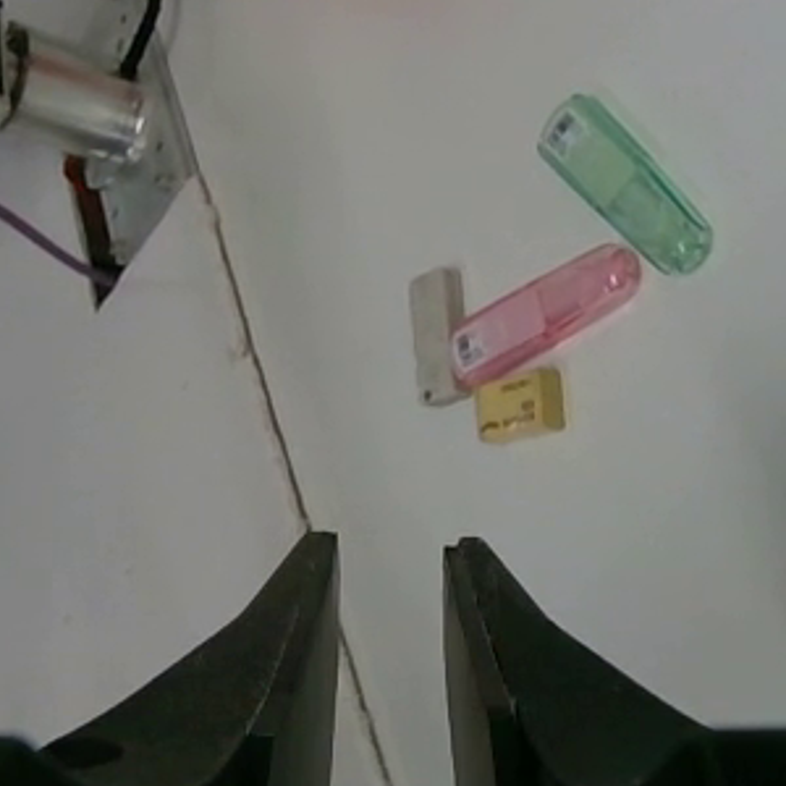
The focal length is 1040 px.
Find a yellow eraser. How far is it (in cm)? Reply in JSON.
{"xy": [520, 407], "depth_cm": 38.1}
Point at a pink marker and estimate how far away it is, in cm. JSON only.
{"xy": [525, 323], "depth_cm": 38.3}
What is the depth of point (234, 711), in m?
0.086
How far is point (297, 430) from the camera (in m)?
0.501
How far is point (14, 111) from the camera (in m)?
0.594
